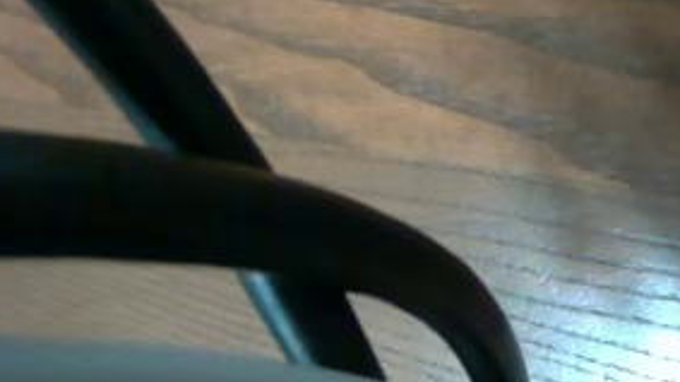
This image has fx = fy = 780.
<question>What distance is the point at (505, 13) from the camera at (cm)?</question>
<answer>Around 15.6 cm.</answer>
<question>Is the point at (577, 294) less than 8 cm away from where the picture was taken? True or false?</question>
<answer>False.</answer>
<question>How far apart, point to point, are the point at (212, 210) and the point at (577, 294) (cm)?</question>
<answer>approx 11.3 cm</answer>
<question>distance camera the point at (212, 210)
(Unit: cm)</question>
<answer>It's about 5.8 cm away.</answer>
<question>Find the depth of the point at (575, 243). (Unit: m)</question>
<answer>I'd estimate 0.153 m.</answer>
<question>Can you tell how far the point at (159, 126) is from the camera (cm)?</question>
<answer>Maybe 6.8 cm.</answer>
